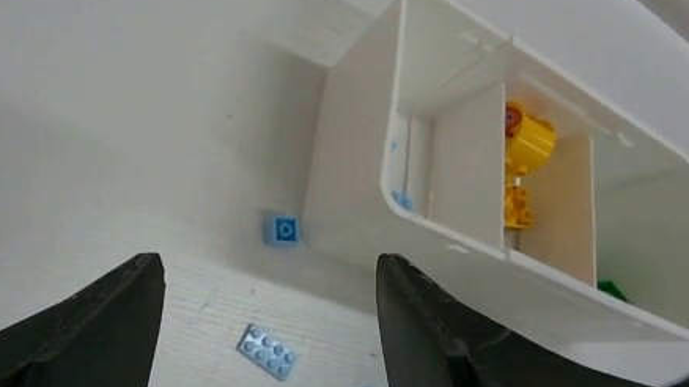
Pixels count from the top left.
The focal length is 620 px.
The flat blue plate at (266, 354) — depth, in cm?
32.0 cm

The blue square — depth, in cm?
34.2 cm

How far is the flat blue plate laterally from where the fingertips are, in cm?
Left 1.3 cm

